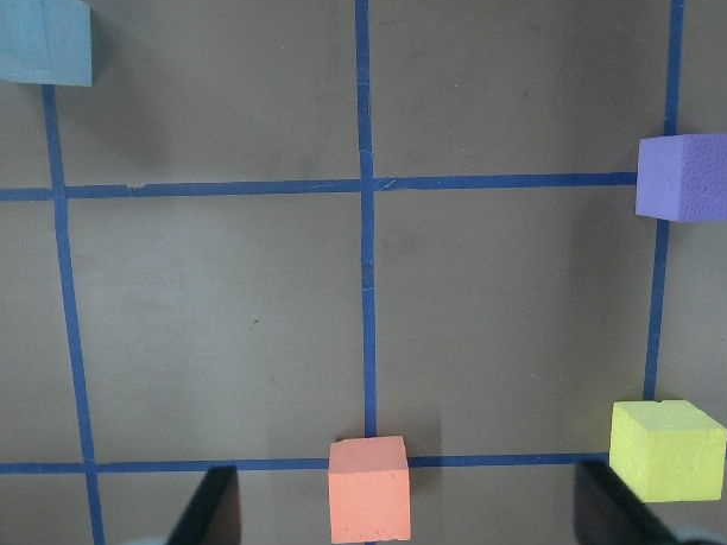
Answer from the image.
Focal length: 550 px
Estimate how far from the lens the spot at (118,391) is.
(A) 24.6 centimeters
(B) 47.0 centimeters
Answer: B
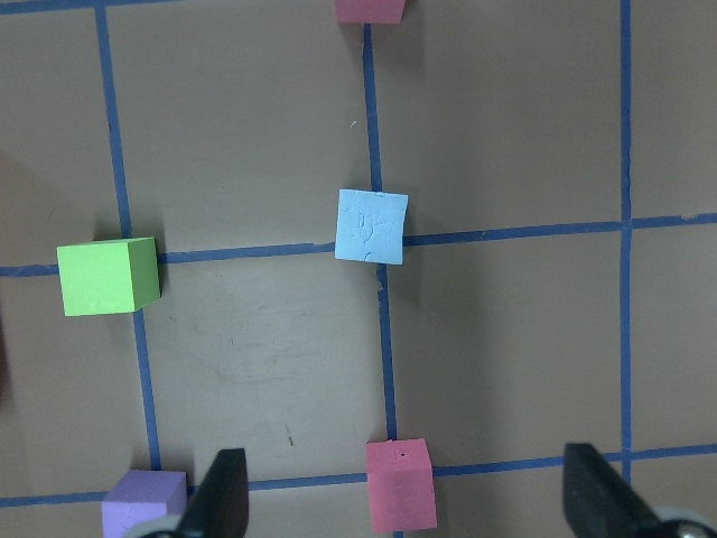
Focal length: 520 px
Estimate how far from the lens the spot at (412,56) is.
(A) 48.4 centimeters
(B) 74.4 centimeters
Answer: A
